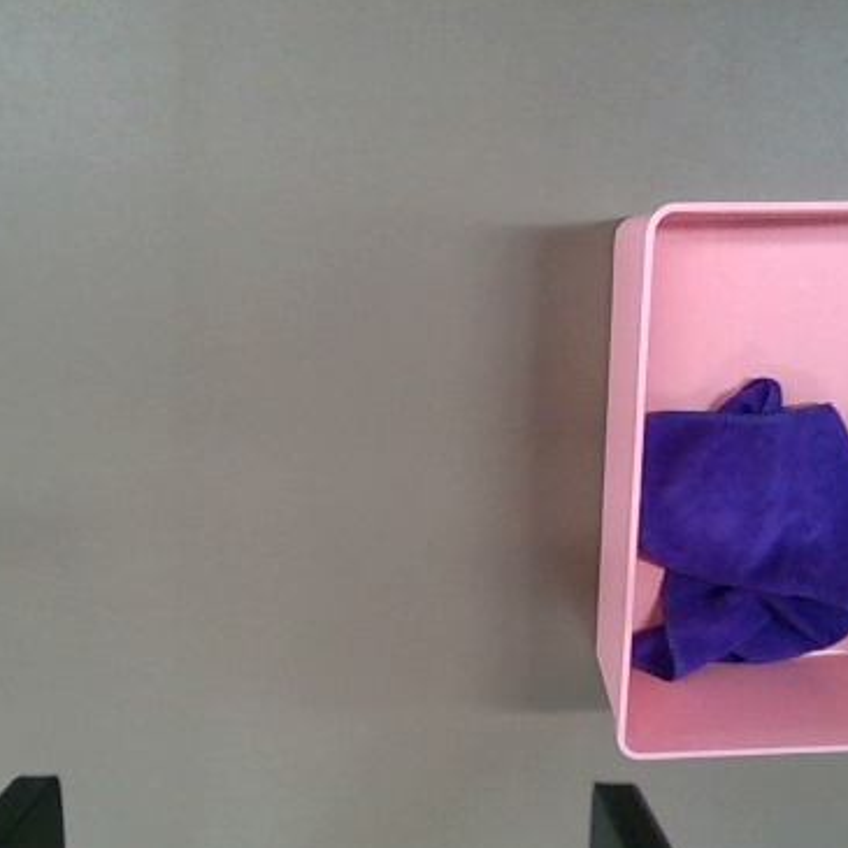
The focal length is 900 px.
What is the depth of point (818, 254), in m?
0.55
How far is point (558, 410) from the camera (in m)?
0.58
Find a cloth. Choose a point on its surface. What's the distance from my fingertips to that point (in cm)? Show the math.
Where the fingertips would meet: at (336, 802), depth ≈ 16.4 cm
Cloth: at (765, 505), depth ≈ 57.9 cm
Ahead = object depth - fingertip depth = 57.9 - 16.4 = 41.5 cm
Right of the fingertips ≈ 24.9 cm
Down from the fingertips ≈ -4.0 cm
Total distance = √(ahead² + right² + down²) = √(41.5² + 24.9² + (-4.0)²) = 48.6 cm
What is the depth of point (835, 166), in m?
0.54
